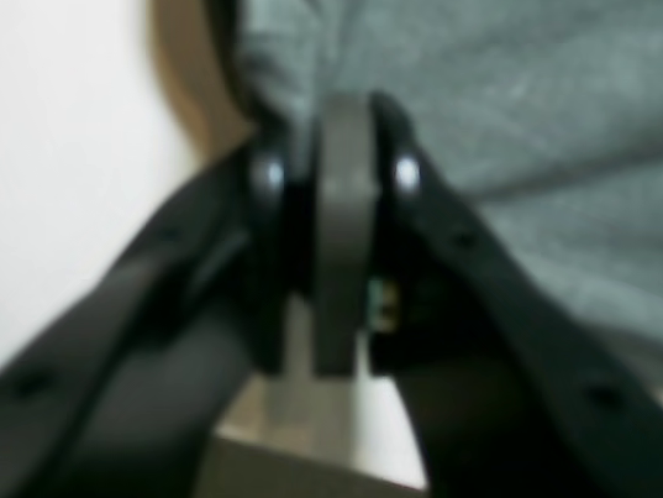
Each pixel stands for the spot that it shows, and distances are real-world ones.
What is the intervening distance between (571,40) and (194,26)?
7.3cm

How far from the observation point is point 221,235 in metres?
0.089

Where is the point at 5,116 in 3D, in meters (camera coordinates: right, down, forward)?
(-0.063, -0.025, 0.126)

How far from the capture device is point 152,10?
123mm

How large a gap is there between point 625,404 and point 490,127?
7.5cm

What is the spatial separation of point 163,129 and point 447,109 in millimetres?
55

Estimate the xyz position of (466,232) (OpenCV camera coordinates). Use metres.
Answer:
(0.017, -0.002, 0.088)

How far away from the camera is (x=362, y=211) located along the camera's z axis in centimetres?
9.7

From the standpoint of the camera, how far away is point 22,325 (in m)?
0.134

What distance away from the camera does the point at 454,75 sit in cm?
12.7

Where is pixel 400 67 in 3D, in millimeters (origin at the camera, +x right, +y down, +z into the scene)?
(13, -35, 127)

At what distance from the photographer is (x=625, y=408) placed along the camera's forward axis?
0.207ft

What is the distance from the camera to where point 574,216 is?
0.133m

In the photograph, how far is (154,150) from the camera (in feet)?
0.417

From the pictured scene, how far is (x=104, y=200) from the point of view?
0.128m
